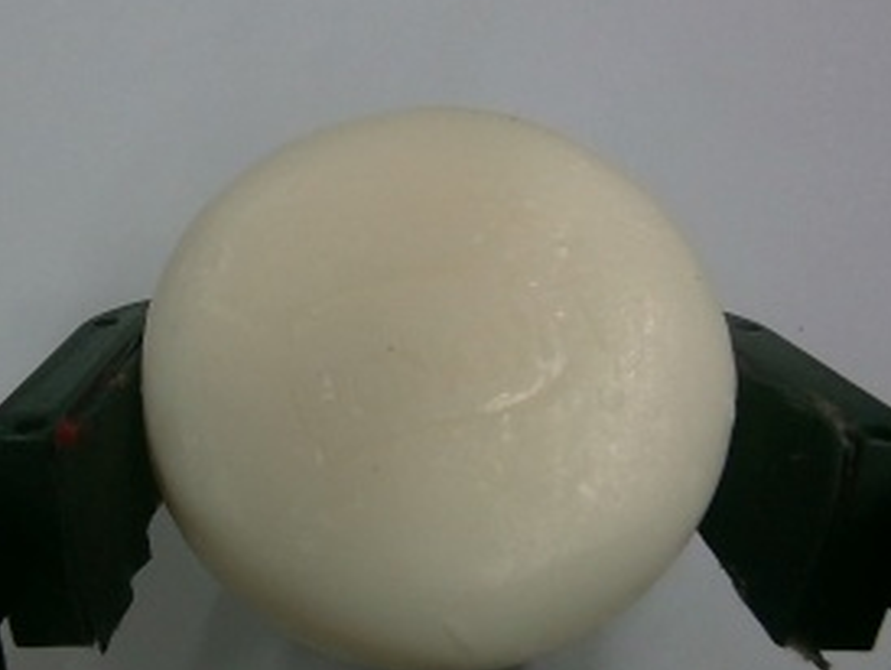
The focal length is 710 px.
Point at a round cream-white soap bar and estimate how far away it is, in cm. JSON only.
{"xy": [440, 365], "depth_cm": 6.8}
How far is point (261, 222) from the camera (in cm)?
7.6
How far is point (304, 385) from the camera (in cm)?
6.9
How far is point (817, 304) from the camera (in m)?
0.14
